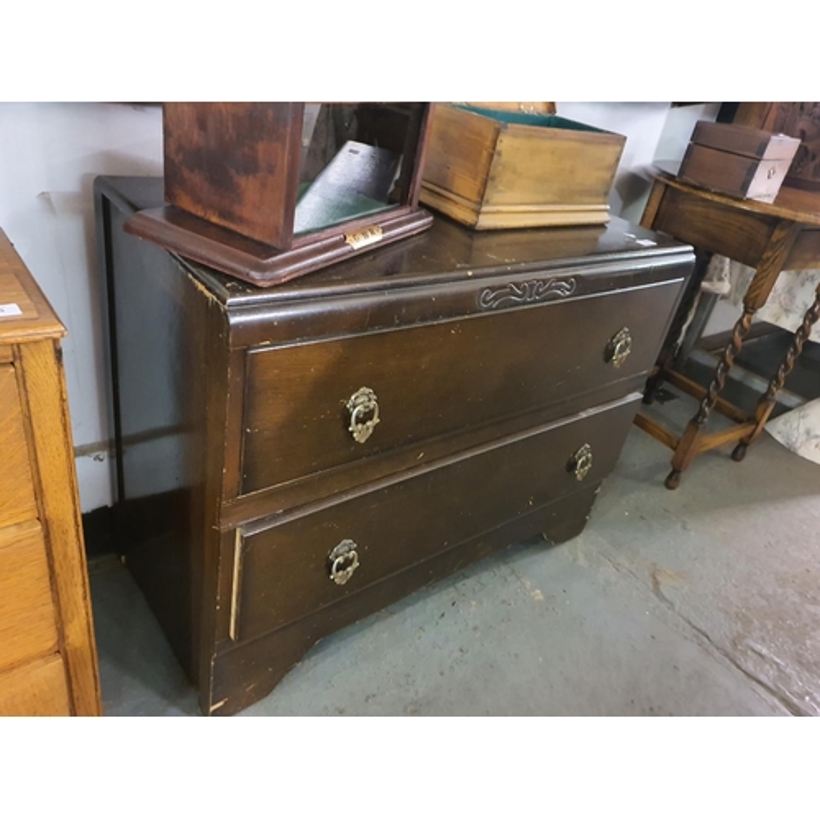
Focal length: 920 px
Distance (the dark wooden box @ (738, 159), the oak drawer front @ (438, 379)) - 1.15 m
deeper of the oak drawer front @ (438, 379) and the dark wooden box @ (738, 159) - The dark wooden box
